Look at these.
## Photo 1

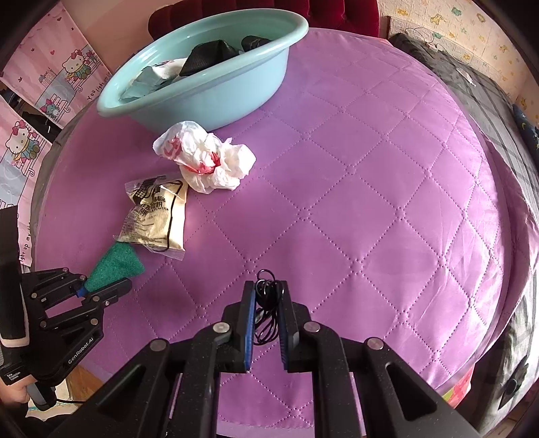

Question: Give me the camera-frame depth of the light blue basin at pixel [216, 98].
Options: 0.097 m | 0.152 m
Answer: 0.152 m

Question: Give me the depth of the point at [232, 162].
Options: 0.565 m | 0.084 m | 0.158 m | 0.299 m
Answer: 0.158 m

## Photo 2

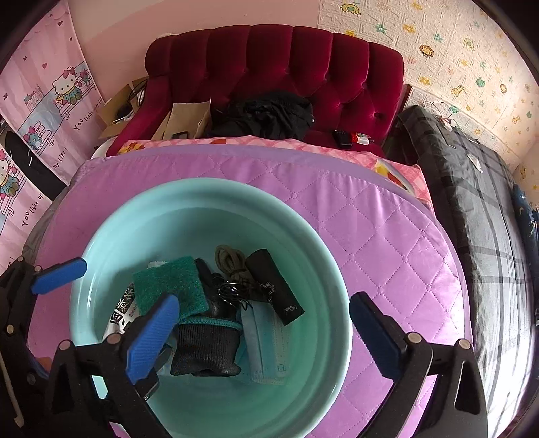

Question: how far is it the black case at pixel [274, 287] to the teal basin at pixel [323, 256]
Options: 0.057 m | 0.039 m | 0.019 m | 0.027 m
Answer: 0.057 m

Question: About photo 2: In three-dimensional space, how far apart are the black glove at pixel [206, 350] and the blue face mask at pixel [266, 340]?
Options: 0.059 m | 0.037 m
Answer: 0.059 m

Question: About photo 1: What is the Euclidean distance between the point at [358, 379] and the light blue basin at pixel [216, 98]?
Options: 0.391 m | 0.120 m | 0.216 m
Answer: 0.216 m

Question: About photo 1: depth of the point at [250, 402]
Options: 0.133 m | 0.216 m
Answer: 0.133 m

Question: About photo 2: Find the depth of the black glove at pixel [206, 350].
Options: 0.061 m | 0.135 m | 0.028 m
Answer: 0.135 m

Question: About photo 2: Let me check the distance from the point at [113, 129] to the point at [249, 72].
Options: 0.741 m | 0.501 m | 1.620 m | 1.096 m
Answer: 0.741 m

